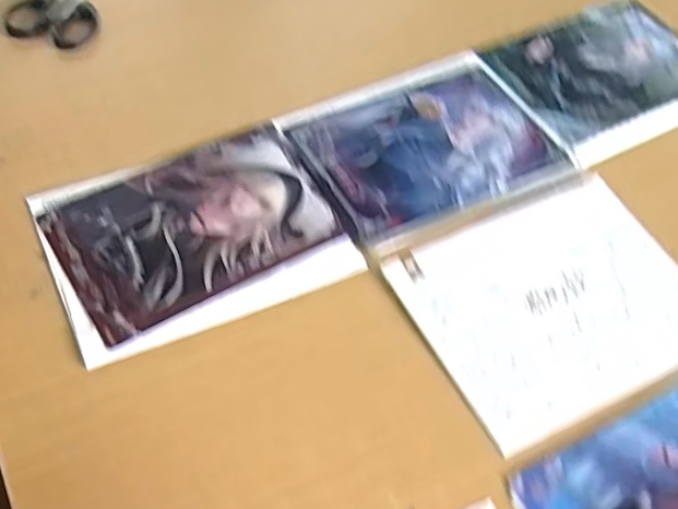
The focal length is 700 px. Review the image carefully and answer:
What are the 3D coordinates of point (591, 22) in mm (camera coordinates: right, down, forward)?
(205, -191, 613)

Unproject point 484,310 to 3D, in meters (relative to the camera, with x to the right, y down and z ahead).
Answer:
(0.084, 0.033, 0.427)

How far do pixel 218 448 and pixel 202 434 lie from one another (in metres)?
0.01

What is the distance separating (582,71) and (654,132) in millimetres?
71

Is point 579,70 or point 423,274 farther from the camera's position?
point 579,70

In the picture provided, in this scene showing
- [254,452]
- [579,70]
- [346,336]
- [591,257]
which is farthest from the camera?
[579,70]

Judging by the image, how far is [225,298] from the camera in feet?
1.31

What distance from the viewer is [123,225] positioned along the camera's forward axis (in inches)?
16.35

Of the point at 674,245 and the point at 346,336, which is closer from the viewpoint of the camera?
the point at 346,336

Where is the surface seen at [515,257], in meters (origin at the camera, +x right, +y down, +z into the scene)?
(0.107, 0.002, 0.452)

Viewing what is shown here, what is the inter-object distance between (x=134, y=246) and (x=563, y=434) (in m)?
0.26

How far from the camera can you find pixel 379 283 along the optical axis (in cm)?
42.9

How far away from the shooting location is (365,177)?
18.48 inches

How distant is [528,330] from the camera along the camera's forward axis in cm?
42.7

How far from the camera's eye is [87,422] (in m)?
0.35

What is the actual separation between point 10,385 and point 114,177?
0.15 meters

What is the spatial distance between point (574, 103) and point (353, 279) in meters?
0.24

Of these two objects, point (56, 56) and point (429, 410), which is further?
point (56, 56)

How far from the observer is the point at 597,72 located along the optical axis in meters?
0.58

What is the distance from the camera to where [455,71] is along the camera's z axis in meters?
0.55

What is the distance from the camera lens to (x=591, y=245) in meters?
0.47

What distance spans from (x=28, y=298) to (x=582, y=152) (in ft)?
1.27

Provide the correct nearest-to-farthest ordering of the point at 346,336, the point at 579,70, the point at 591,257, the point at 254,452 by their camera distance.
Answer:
the point at 254,452 → the point at 346,336 → the point at 591,257 → the point at 579,70
